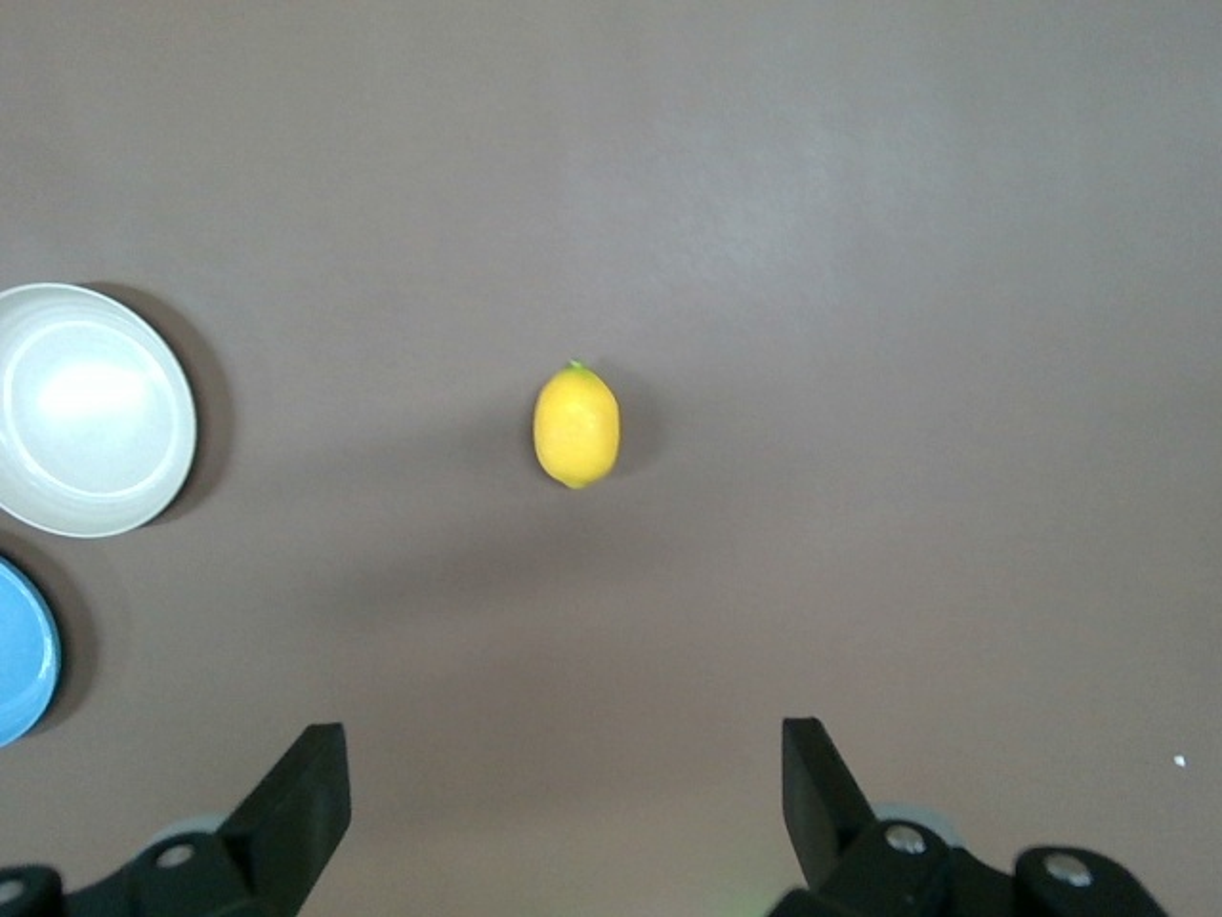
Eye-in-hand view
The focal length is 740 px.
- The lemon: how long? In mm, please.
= 91
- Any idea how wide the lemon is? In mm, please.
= 61
